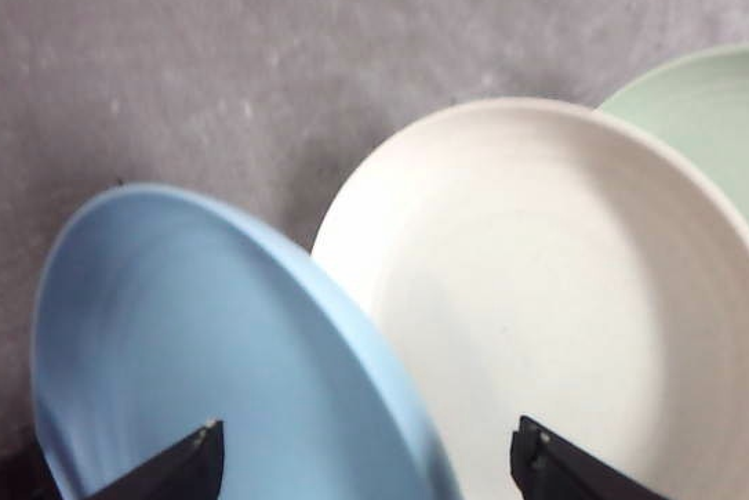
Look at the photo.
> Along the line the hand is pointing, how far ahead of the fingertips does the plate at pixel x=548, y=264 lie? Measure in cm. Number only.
11.9
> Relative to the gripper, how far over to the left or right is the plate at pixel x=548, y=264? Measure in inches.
right: 2.7
